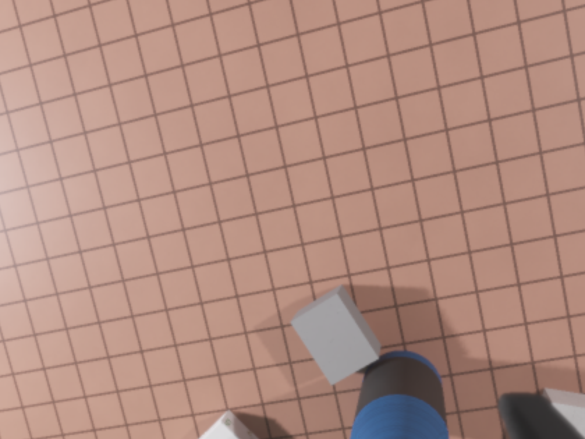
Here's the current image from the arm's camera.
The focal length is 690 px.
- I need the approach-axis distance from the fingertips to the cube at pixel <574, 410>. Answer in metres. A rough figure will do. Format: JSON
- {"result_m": 0.26}
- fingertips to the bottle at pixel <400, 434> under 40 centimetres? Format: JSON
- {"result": true}
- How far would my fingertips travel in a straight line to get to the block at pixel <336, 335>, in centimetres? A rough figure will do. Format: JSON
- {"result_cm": 34}
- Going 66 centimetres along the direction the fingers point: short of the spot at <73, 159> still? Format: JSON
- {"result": false}
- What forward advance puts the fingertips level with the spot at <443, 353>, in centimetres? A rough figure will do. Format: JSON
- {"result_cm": 31}
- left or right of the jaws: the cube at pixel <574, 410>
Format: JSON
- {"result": "right"}
